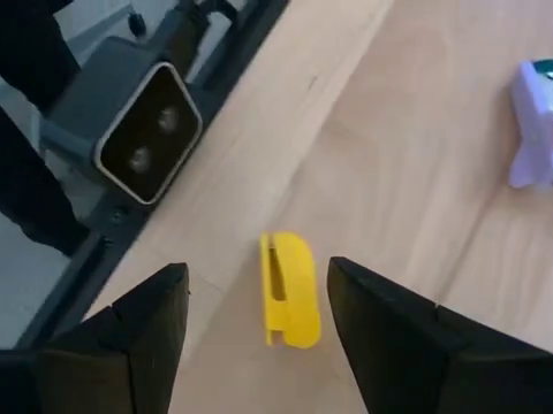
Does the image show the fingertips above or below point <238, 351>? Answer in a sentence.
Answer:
In the image, the fingertips are above point <238, 351>.
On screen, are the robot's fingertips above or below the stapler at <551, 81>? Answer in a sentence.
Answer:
In the picture, the robot's fingertips are below the stapler at <551, 81>.
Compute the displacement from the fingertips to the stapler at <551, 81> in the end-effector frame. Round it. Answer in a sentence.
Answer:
The three-part move needed to put the fingertips on the stapler at <551, 81> is 0.10 m right, 0.05 m up and 0.04 m forward.
